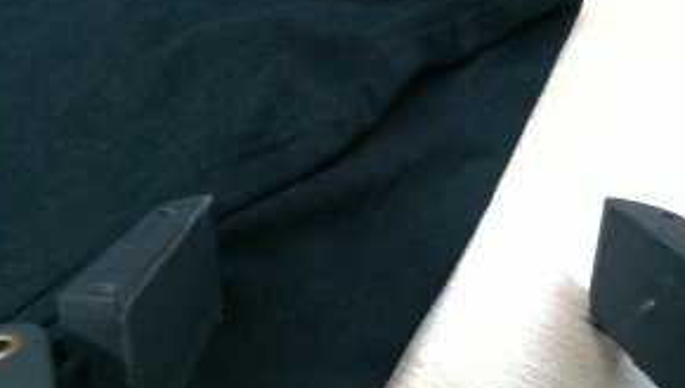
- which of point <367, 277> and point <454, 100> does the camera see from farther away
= point <454, 100>
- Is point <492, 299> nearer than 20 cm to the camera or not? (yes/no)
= yes
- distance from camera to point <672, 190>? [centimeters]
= 11.6
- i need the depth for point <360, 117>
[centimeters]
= 10.5
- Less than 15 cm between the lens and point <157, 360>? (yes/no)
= yes
